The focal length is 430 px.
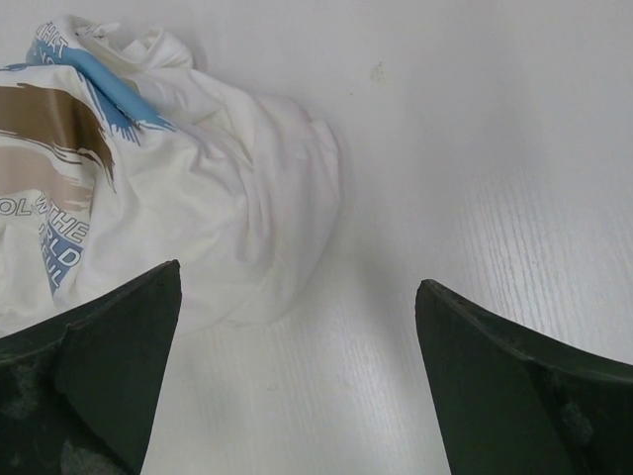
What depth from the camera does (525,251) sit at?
255mm

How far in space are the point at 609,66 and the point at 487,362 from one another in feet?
0.79

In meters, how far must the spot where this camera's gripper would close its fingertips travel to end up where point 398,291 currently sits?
0.14

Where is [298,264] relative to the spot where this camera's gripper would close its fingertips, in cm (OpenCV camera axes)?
(-0.4, 0.0, 12.8)

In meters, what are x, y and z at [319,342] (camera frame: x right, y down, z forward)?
(0.002, 0.069, 0.279)

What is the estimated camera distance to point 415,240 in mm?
268

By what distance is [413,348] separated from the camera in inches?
10.48

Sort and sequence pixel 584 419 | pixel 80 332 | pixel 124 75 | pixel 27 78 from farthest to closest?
1. pixel 124 75
2. pixel 27 78
3. pixel 80 332
4. pixel 584 419

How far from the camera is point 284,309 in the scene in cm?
28.3

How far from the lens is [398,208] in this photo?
0.27 m

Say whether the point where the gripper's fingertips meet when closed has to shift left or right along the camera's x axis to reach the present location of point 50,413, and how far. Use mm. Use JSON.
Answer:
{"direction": "left", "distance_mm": 38}

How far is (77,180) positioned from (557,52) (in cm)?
29.9

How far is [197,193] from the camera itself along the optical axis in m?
0.27

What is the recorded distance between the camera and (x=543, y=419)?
0.232 feet

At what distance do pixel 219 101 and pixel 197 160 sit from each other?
0.182 feet

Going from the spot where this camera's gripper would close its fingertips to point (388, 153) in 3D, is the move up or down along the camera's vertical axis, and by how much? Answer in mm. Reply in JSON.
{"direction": "up", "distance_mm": 71}

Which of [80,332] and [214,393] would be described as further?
[214,393]

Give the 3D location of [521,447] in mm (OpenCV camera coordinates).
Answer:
(37, 38, 78)

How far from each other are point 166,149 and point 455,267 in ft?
0.61

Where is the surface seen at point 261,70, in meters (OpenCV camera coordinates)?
(-0.038, -0.115, 0.295)

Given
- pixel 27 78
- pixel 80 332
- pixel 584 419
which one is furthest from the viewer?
pixel 27 78

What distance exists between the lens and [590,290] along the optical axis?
24.7cm

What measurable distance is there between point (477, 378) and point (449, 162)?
192 mm

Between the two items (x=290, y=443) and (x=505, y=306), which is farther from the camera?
(x=290, y=443)

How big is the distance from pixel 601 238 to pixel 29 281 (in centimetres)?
38.0

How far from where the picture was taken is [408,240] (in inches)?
10.61

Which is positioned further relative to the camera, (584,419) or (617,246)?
(617,246)
